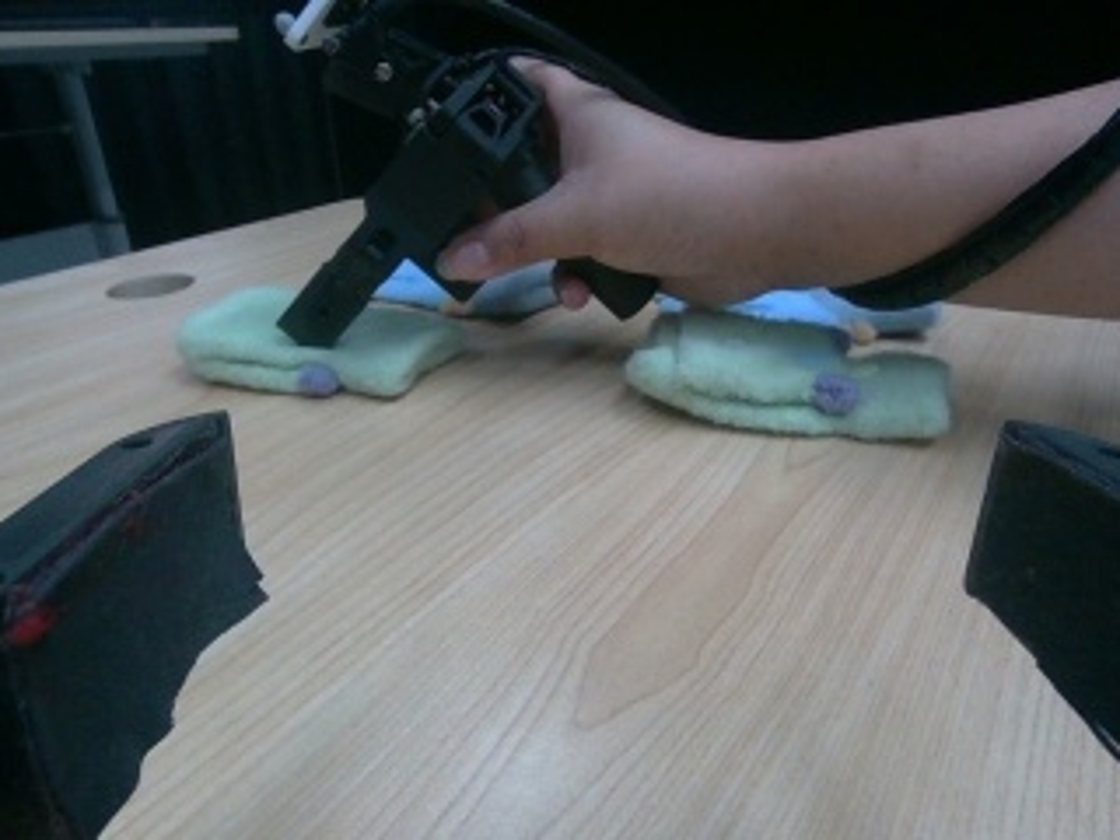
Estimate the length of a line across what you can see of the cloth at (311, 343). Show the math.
Physical span ≈ 11.4 cm
Edges: (181, 330), (449, 357)
Apparent span = √((449 − 181)² + (357 − 330)²) = 269 px
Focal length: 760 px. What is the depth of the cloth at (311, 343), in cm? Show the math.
Depth = focal length × physical span ÷ apparent span = 760 × 11.4 ÷ 269 = 32.2 cm
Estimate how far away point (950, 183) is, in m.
0.23
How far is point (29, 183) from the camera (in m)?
1.50
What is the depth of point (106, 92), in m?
1.61
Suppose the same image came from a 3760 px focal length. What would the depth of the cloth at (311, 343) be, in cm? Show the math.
Depth = focal length × physical span ÷ apparent span = 3760 × 11.4 ÷ 269 = 159.3 cm
